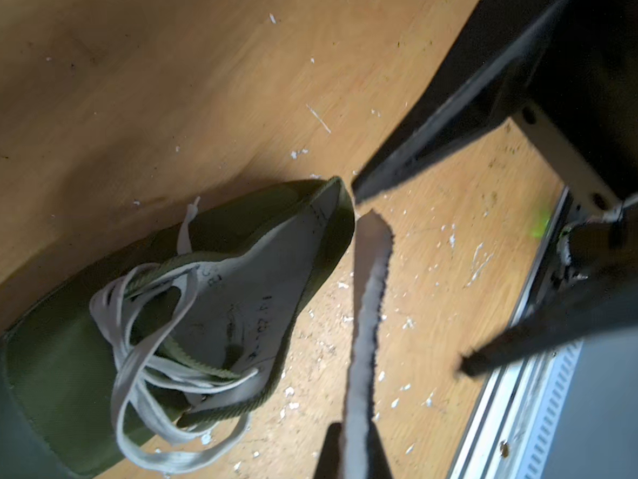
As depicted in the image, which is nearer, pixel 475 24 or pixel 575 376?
pixel 475 24

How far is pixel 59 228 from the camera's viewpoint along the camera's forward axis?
0.245 metres

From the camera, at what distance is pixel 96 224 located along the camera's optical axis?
0.254m

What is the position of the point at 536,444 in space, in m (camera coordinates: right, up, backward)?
(0.265, -0.233, -0.430)

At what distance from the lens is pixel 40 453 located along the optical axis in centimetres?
20.1

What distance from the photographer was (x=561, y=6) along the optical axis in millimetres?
100

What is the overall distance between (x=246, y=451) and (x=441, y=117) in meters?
0.277

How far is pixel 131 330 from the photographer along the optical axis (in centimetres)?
19.0

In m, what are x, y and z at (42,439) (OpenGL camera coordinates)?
(-0.142, -0.097, -0.200)

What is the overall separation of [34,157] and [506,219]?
1.506ft

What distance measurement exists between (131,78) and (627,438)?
0.743 m

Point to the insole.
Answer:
(254,301)

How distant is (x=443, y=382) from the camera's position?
0.379 meters

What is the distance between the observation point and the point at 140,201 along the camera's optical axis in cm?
26.6

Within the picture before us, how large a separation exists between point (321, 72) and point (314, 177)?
3.72 inches

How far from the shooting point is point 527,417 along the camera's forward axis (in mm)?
426

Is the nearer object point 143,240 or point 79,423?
point 79,423

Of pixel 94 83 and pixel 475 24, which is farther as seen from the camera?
pixel 94 83
